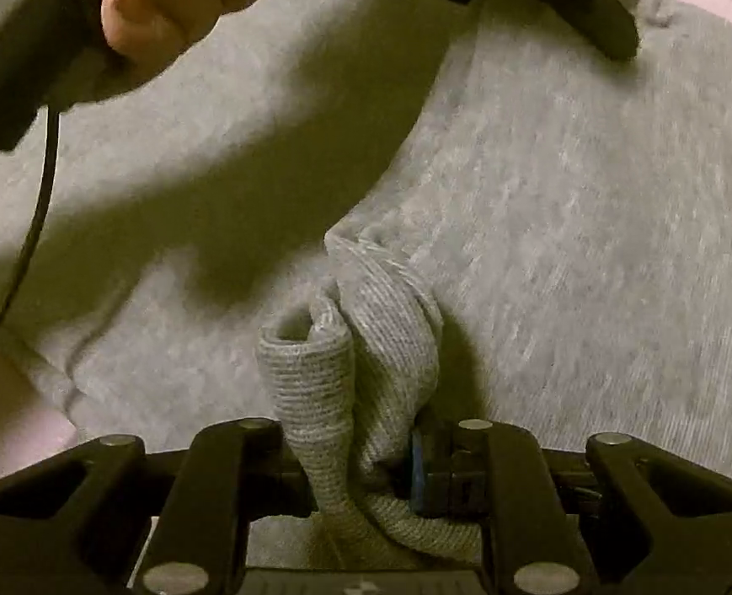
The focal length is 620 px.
Depth to the point at (678, 308), please. Answer in a sentence. The estimated depth of the point at (678, 308) from the camera is 0.144 metres.
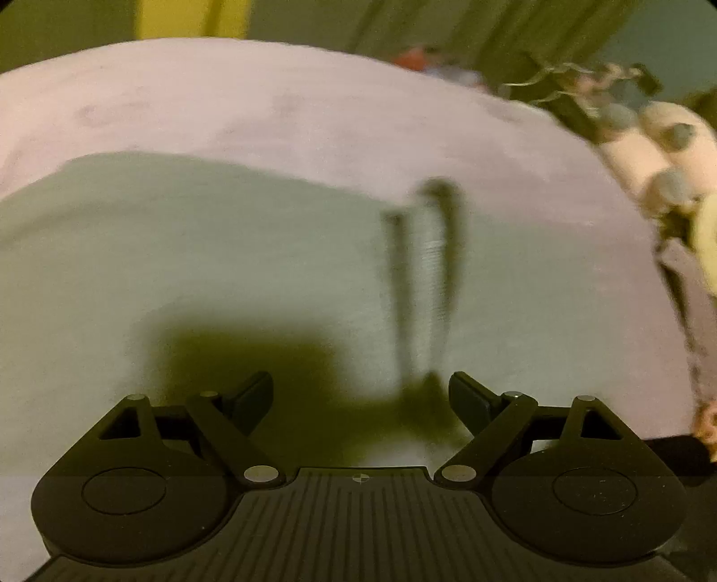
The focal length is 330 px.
Depth to the point at (589, 384), please. Answer in a sentence. The estimated depth of the point at (589, 384) from the camera is 0.209 metres.
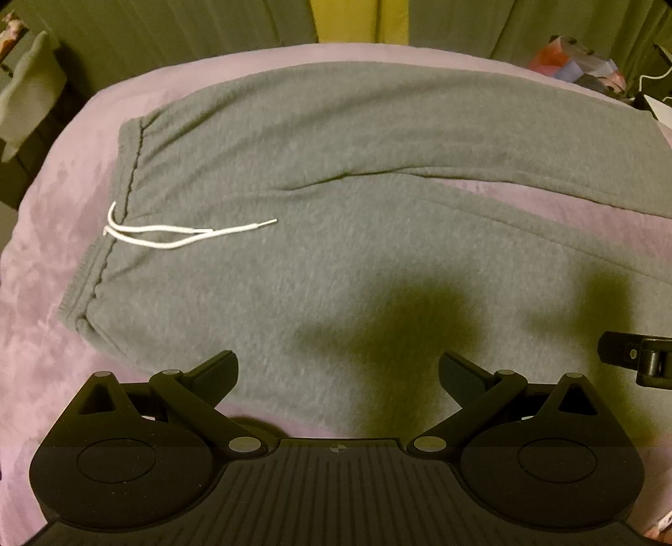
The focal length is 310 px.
Depth to the point at (278, 336), please. Answer in a sentence. The estimated depth of the point at (278, 336) from the camera is 0.246 metres.
